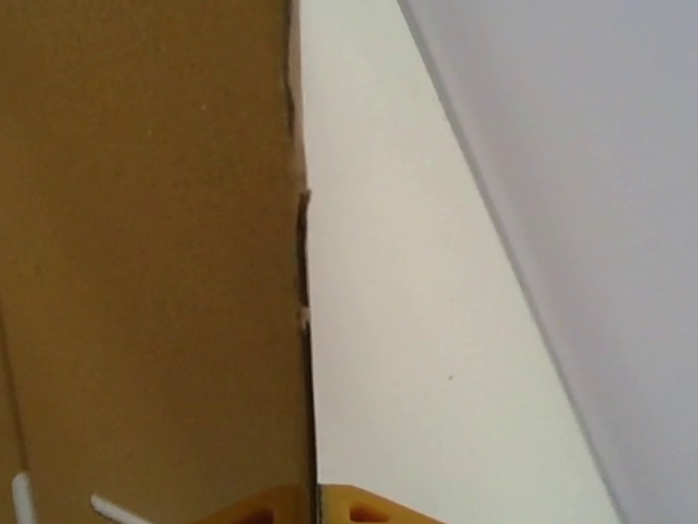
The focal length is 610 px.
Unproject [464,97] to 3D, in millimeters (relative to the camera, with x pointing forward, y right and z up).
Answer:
(471, 86, 123)

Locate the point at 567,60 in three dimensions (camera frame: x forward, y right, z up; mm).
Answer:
(424, 146, 135)

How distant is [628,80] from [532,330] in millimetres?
176

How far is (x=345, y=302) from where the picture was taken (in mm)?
308

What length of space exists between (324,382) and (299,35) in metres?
0.18

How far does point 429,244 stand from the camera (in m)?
0.37

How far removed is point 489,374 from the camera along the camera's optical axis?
38.4 centimetres

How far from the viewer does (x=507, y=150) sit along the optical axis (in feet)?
1.54

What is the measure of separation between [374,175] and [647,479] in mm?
342

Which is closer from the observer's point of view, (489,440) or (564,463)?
(489,440)

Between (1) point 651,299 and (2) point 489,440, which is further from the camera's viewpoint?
(1) point 651,299

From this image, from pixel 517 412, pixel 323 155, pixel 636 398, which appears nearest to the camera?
pixel 323 155

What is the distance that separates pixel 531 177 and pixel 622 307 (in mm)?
116

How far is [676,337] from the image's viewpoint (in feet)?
1.45

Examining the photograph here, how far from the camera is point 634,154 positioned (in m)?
0.42

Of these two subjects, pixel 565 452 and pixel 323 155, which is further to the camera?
pixel 565 452

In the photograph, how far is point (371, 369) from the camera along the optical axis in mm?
309

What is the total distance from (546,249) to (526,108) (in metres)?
0.11

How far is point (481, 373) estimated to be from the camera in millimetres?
378

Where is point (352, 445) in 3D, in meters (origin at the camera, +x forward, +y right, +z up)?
(0.287, 0.002, -0.087)

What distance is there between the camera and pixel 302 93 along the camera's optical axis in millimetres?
328

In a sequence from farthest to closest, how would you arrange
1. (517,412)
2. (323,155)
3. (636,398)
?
(636,398) > (517,412) > (323,155)

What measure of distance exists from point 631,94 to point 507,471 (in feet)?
0.83
